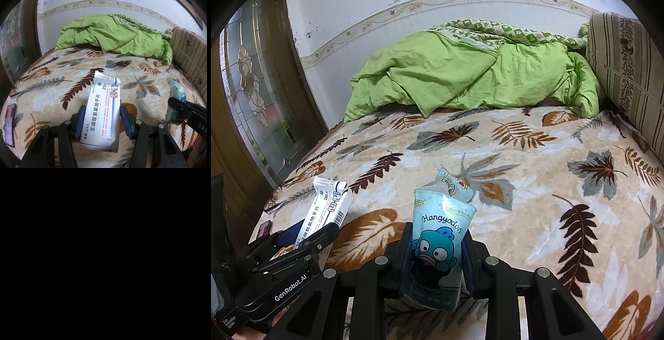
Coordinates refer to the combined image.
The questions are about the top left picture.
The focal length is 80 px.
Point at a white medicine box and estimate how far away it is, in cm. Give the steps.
Position in the image: (103, 110)
Edge pixels: (85, 110), (120, 112)
Size in pixels = √((120 − 85)² + (112 − 110)²) = 35 px
Physical size ≈ 4.9 cm
Depth = focal length × physical size ÷ size in pixels = 80 × 4.9 ÷ 35 = 11.2 cm
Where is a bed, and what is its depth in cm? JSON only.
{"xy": [51, 93], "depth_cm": 21.7}
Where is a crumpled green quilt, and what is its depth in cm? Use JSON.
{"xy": [112, 37], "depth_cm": 46.5}
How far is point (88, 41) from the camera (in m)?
0.48
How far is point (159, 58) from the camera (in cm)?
58.7
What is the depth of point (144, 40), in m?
0.52
